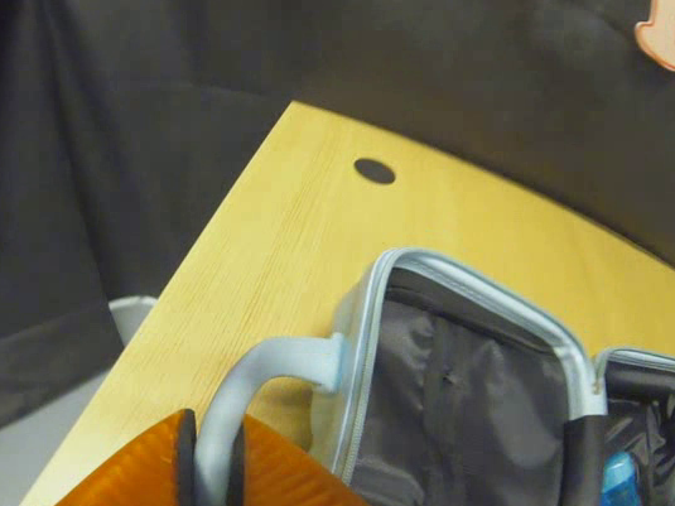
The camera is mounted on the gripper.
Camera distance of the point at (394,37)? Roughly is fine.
The camera sees the point at (394,37) at a depth of 46 centimetres.
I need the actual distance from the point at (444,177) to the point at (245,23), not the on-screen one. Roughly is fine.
Going straight from the point at (444,177) to the point at (245,23) covers 36 centimetres.
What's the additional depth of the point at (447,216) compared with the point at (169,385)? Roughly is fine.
The depth gap between the point at (169,385) and the farther point at (447,216) is 24 centimetres.
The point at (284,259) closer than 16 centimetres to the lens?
no
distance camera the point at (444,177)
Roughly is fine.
In this image, the depth of the point at (444,177) is roughly 54 centimetres.
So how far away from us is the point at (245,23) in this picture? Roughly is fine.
The point at (245,23) sits 46 centimetres from the camera.
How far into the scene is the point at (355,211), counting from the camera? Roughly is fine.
The z-distance from the camera to the point at (355,211) is 43 centimetres.
